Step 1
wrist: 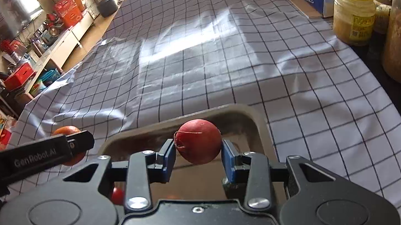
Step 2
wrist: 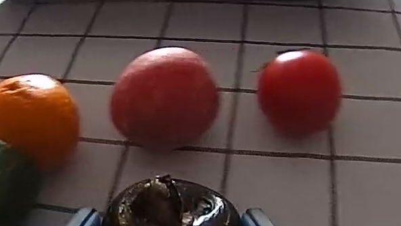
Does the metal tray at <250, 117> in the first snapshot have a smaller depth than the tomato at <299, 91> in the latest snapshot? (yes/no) No.
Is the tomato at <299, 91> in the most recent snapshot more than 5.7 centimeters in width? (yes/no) No.
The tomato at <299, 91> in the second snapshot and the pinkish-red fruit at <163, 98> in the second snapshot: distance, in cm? 5.1 centimeters.
